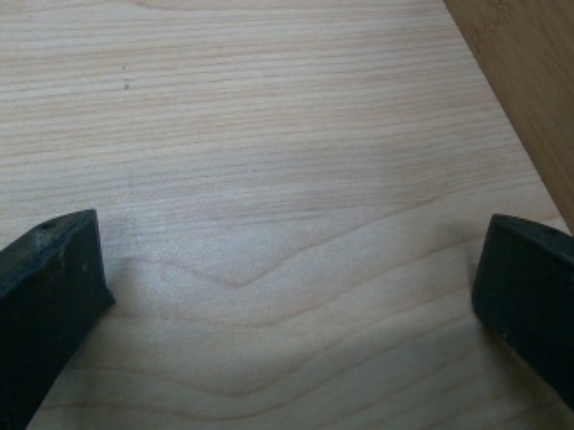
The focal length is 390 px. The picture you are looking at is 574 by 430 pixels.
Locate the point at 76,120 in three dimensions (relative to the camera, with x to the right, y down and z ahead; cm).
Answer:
(-6.7, -3.0, 11.8)

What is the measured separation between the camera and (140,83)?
0.412ft

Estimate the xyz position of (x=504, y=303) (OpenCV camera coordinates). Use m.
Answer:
(0.045, 0.019, 0.085)

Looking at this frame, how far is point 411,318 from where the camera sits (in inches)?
4.10

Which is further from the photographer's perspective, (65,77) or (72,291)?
(65,77)

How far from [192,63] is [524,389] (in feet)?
0.440

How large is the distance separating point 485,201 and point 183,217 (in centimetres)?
8.9

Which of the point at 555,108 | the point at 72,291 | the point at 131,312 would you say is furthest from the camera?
the point at 555,108

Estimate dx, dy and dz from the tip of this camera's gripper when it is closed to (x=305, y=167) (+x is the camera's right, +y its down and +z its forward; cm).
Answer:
(0.6, -2.2, 0.5)

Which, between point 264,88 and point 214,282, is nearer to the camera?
point 214,282

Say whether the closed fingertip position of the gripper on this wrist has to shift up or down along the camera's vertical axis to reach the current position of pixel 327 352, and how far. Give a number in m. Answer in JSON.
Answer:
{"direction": "down", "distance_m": 0.027}

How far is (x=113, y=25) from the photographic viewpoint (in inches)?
5.29

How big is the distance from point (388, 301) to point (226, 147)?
0.064 m

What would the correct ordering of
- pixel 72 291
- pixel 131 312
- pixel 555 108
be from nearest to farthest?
pixel 72 291 → pixel 131 312 → pixel 555 108

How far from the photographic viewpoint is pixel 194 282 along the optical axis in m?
0.102

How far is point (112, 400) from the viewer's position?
0.089 m

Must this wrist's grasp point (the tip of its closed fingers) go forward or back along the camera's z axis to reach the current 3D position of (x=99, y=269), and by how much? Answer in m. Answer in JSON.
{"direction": "back", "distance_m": 0.034}

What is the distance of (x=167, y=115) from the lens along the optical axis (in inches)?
4.79

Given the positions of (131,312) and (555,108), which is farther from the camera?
(555,108)

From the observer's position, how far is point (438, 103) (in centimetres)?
13.3

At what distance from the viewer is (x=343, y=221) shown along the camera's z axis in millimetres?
113

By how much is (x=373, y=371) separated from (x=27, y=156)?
0.116m

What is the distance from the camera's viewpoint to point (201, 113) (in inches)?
4.84

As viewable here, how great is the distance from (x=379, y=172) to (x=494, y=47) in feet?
0.203

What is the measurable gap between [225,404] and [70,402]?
3.7 centimetres

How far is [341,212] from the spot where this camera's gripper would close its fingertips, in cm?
1.8

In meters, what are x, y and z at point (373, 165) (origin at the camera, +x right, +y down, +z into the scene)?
(0.026, -0.015, 0.121)
